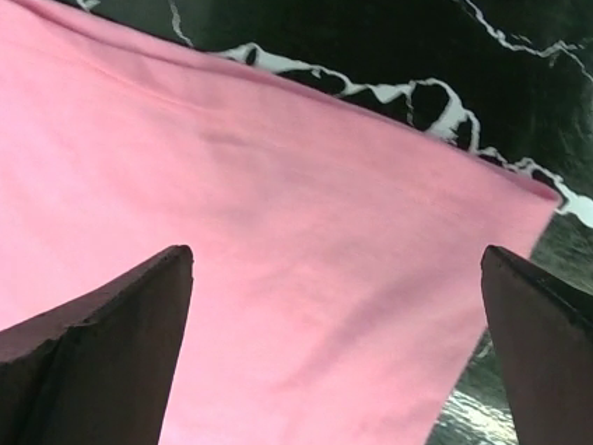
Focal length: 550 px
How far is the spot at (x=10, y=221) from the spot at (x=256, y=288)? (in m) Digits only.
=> 0.120
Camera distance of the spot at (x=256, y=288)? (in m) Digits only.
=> 0.224
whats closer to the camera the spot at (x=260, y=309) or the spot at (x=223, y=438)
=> spot at (x=260, y=309)
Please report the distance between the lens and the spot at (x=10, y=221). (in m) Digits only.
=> 0.256
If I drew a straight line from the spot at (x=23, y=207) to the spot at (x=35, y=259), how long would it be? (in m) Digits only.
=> 0.026
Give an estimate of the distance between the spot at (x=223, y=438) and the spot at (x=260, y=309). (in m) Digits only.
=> 0.080
